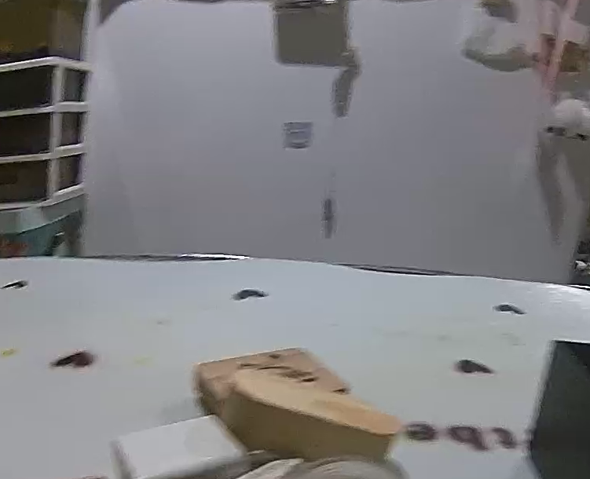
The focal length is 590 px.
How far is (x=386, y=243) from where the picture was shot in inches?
51.75

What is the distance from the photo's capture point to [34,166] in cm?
108.5

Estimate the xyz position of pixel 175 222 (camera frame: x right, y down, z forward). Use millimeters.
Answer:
(-270, -46, 1328)

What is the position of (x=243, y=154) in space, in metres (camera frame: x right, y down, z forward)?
(-0.115, -0.192, 1.296)

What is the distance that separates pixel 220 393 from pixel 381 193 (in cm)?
102.5

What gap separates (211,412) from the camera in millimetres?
324

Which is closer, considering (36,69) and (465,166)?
(36,69)

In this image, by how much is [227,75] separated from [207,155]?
0.185 m

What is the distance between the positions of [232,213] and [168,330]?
86.5 cm

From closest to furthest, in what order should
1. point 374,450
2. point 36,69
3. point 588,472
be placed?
1. point 588,472
2. point 374,450
3. point 36,69

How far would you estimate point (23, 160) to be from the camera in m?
1.081

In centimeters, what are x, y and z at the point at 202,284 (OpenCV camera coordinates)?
(-9.3, 4.3, 58.9)

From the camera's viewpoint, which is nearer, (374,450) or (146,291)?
(374,450)

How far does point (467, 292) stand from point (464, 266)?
0.725 metres

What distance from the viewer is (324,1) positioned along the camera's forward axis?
118.3cm

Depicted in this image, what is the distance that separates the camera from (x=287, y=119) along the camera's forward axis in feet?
4.184

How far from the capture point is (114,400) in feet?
1.136

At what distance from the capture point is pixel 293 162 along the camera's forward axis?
1294 millimetres

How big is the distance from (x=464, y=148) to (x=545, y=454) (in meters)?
1.066

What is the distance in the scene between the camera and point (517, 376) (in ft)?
1.353

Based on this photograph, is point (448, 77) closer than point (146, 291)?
No

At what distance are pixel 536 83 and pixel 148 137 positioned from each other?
85.8cm

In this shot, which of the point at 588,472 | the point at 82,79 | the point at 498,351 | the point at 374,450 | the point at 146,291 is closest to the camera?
the point at 588,472
